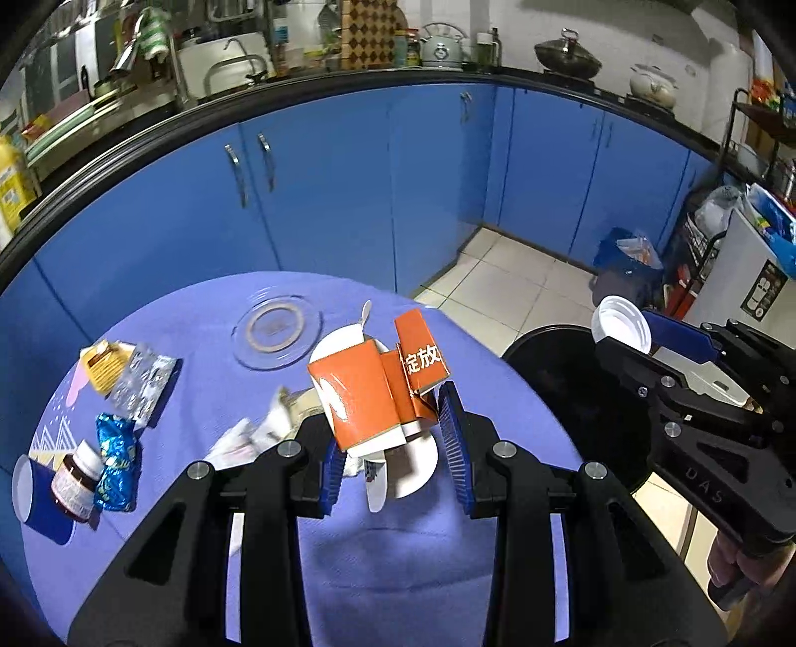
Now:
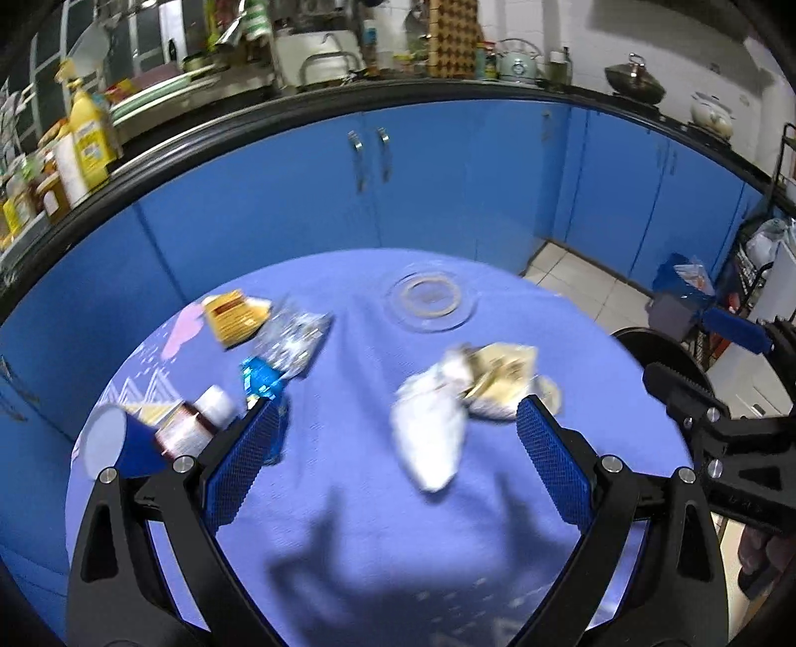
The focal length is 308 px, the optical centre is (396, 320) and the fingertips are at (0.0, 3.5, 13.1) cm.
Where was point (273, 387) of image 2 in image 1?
[116, 442]
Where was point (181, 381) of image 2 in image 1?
[77, 429]
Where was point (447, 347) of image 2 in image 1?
[276, 389]
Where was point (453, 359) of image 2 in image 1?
[275, 406]
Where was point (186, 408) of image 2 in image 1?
[67, 461]
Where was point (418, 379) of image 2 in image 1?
[225, 436]
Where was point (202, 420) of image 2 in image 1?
[77, 472]
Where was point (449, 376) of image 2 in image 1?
[262, 429]
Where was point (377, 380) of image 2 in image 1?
[208, 430]
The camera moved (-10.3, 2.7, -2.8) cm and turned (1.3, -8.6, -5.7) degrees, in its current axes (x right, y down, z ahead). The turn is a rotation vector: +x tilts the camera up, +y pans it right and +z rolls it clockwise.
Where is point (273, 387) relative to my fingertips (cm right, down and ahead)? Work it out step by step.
In image 1: (116, 442)
Lens distortion: too large to triangulate
Estimated depth ≈ 19.7 cm
Right of the camera ≈ -8.5 cm
Down from the camera ≈ 4.6 cm
Offset = (right, down, depth) - fingertips = (-8.5, 4.6, 19.7) - (0.0, 3.5, 13.1) = (-8.5, 1.1, 6.6) cm
Would closing now pinch that exact spot? no
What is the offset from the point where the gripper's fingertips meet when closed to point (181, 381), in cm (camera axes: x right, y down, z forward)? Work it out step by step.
In image 1: (77, 429)
Lens distortion: too large to triangulate
Estimated depth ≈ 23.9 cm
Right of the camera ≈ -20.7 cm
Down from the camera ≈ 5.9 cm
Offset = (right, down, depth) - fingertips = (-20.7, 5.9, 23.9) - (0.0, 3.5, 13.1) = (-20.7, 2.4, 10.8) cm
Would closing now pinch that exact spot? no
